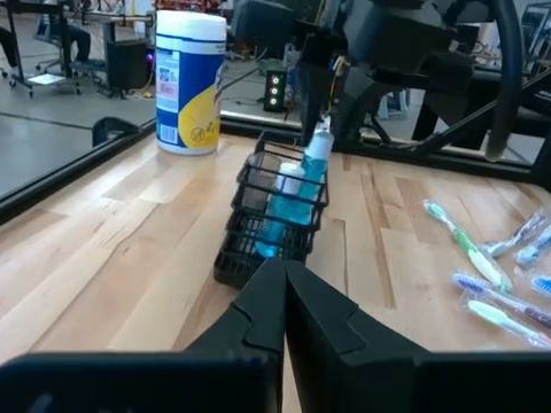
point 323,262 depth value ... 40.3 centimeters
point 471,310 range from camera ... 36.4 centimeters
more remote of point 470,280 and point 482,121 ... Point 482,121
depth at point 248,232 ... 32.9 centimeters
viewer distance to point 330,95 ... 31.5 centimeters
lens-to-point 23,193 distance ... 40.1 centimeters
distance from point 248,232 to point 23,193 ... 27.5 centimeters
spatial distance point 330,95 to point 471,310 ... 24.2 centimeters
